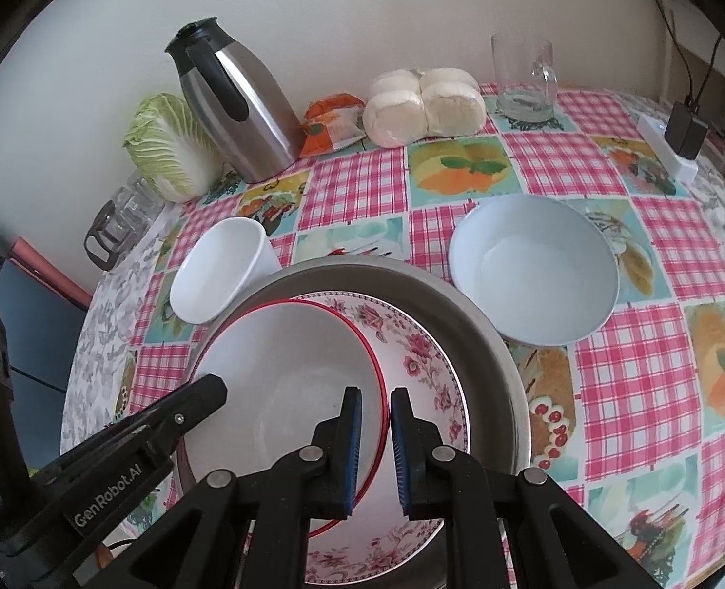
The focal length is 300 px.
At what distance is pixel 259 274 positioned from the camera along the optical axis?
9.20 inches

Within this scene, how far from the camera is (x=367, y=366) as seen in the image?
0.430ft

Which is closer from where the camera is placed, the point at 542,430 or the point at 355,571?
the point at 355,571

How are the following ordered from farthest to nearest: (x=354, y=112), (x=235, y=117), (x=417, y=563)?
(x=354, y=112) → (x=235, y=117) → (x=417, y=563)

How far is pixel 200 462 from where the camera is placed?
121 millimetres

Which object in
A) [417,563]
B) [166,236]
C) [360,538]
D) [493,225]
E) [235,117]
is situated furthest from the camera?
[166,236]

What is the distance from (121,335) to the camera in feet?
1.236

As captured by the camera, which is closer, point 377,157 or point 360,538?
point 360,538

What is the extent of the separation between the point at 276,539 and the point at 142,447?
6.5 centimetres

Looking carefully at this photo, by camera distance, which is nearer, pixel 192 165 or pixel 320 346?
pixel 320 346

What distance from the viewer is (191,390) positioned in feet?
0.420

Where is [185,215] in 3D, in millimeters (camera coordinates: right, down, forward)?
(-321, -148, 464)

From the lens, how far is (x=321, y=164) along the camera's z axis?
378mm

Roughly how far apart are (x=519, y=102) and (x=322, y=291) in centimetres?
35.8

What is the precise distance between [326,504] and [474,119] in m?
0.375

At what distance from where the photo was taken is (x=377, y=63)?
1.335 ft

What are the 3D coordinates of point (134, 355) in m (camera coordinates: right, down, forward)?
(-0.333, 0.081, 0.336)

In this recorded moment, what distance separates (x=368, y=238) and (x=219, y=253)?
0.161 metres

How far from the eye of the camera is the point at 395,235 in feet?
0.903

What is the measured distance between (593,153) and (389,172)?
0.827ft

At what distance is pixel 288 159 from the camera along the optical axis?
15.89 inches

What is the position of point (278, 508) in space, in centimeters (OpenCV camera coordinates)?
(-1.9, 4.7, 5.2)

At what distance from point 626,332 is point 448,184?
218 millimetres
